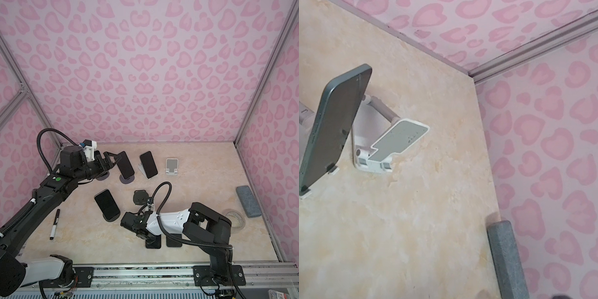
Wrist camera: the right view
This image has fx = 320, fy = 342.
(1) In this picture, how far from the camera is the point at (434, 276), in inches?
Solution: Approx. 21.6 inches.
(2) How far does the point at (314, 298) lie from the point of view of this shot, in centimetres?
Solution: Approx. 35.7 centimetres.
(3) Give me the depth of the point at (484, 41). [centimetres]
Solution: Approx. 77.8 centimetres.
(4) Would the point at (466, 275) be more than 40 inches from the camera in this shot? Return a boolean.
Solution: False
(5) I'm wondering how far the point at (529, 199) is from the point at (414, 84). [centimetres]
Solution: Approx. 41.0 centimetres.
